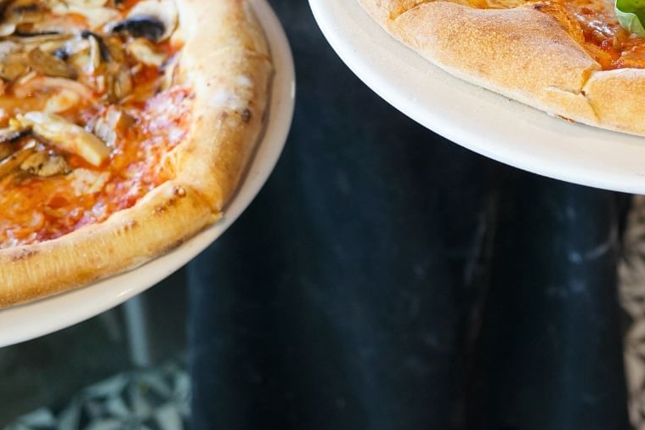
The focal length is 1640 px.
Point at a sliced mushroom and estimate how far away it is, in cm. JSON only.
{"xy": [66, 136], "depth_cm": 73.6}
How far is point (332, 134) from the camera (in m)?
0.915
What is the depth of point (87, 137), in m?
0.737
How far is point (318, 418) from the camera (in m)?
1.012
